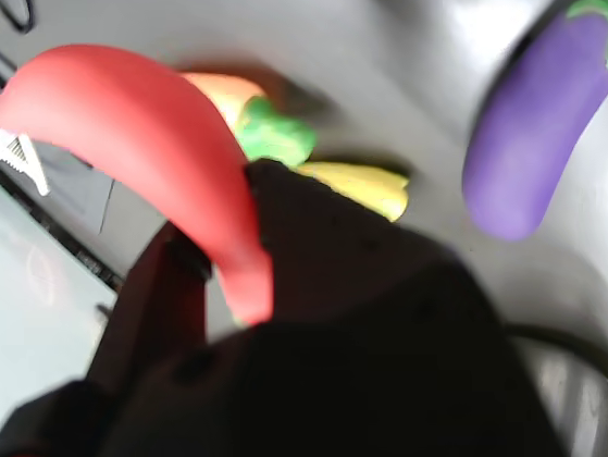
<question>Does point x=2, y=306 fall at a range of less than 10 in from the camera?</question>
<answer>No.</answer>
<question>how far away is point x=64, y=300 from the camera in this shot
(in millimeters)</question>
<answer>484 mm.</answer>
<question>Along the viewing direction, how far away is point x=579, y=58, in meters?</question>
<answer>0.135 m.</answer>
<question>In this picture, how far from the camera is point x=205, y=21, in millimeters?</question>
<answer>228 mm.</answer>
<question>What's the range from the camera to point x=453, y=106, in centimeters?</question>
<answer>20.4 cm.</answer>
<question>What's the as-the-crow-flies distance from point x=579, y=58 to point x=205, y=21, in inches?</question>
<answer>7.3 in.</answer>
